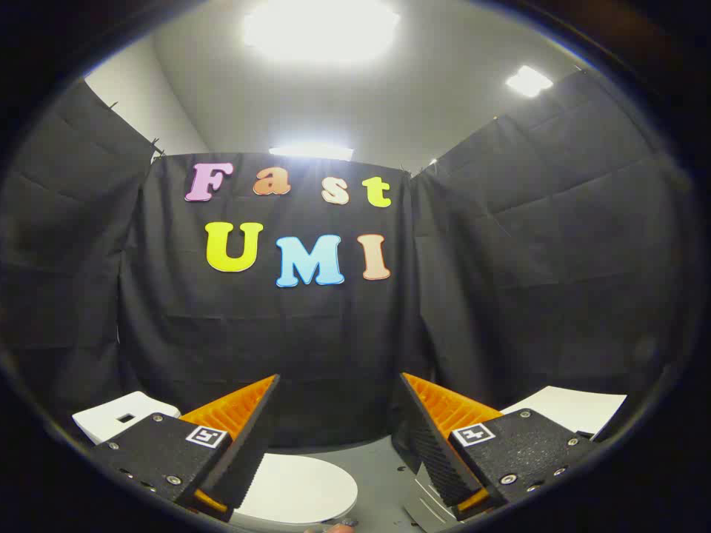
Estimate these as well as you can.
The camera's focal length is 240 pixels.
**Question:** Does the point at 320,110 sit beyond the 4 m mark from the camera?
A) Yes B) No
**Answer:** B

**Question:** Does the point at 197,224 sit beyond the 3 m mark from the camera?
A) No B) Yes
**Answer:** A

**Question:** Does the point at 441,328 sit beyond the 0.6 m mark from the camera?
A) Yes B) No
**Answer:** A

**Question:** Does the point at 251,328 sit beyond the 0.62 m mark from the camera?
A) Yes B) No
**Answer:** A

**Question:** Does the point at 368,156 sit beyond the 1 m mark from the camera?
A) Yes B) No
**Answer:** A

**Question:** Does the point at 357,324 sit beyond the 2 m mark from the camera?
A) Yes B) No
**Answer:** B

